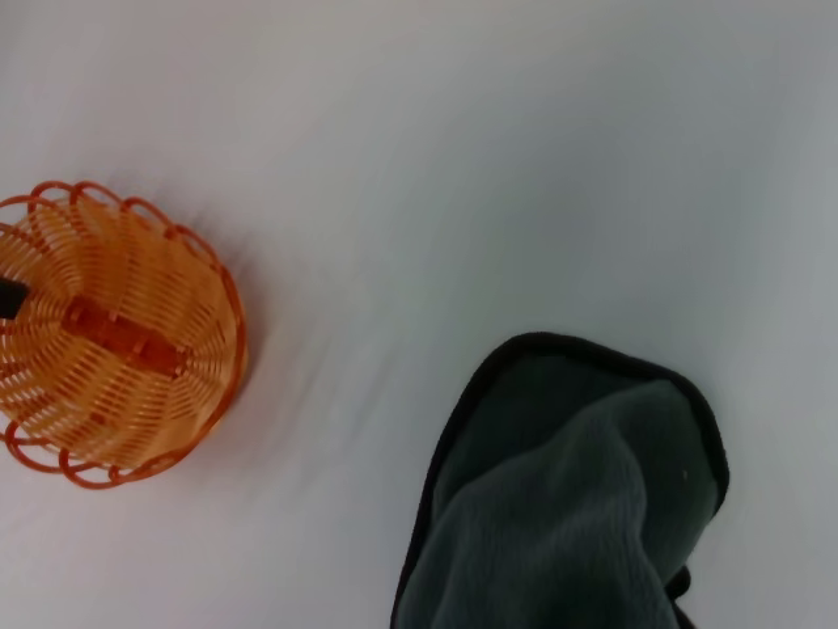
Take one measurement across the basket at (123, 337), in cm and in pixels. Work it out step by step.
Real size ≈ 13.0 cm
Edge pixels: (123, 201), (123, 482)
Size in pixels = 482 - 201 = 281 px
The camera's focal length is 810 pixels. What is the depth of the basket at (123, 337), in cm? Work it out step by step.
Distance from the camera = focal length * real size / size in pixels = 810 * 13.0 / 281 = 37.5 cm
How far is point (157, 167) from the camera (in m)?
0.38
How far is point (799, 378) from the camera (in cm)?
33.5
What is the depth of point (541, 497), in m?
0.27
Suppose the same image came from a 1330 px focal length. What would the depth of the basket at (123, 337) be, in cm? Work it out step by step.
Distance from the camera = focal length * real size / size in pixels = 1330 * 13.0 / 281 = 61.5 cm
